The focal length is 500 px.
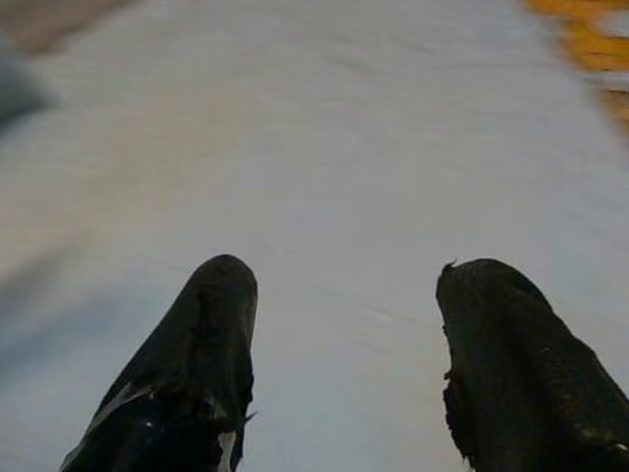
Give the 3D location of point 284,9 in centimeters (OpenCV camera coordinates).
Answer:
(-5.3, -40.0, 88.3)

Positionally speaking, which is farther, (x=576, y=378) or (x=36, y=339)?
(x=36, y=339)

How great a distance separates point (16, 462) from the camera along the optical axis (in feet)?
0.886

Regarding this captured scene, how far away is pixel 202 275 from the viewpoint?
0.295ft

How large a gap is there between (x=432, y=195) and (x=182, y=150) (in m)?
0.251

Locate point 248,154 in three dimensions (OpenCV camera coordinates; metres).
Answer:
(-0.066, -0.080, 0.496)

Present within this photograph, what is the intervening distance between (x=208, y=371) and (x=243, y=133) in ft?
1.593

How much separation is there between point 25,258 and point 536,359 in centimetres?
40.2

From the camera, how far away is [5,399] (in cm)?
29.1

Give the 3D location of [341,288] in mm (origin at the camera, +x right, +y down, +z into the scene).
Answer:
(19, 37, 348)

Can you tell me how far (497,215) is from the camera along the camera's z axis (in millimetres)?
412

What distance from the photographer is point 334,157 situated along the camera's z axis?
48.9 centimetres

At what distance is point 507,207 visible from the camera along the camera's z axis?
0.419 m

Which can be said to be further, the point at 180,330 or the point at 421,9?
the point at 421,9

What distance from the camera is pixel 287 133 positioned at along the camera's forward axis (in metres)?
0.527

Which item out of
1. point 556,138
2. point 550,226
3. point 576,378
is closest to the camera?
point 576,378

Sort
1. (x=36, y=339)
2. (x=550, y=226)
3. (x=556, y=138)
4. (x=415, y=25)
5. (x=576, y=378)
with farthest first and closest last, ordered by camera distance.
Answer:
(x=415, y=25) → (x=556, y=138) → (x=550, y=226) → (x=36, y=339) → (x=576, y=378)

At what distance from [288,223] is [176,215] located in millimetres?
96

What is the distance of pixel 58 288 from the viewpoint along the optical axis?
0.351 metres

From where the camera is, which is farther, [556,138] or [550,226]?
[556,138]

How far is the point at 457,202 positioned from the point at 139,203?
0.902 feet

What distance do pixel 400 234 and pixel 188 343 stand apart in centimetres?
33.7

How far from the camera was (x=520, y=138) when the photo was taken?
50.7 cm
